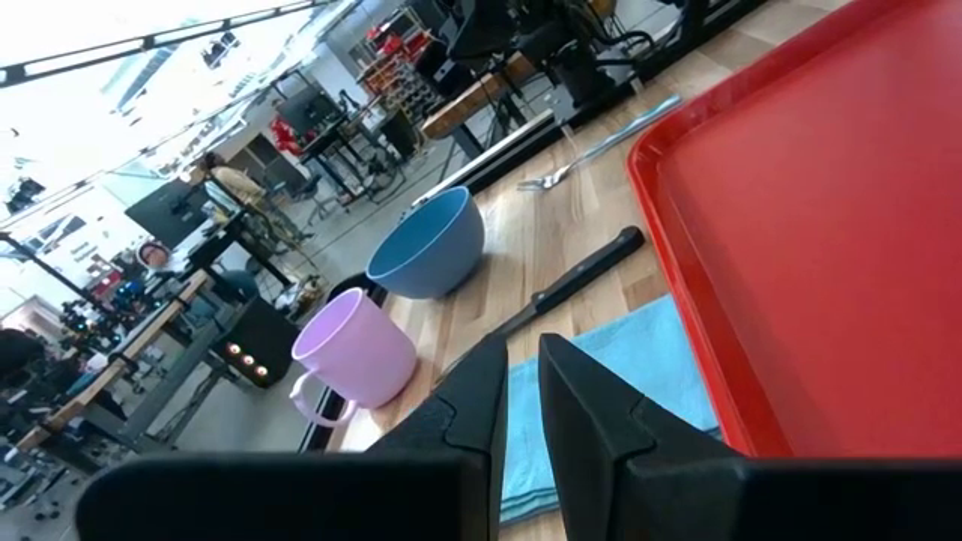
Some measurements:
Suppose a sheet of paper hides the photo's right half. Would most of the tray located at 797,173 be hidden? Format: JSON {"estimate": "yes"}
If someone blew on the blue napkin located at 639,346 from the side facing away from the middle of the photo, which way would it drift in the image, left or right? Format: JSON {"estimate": "left"}
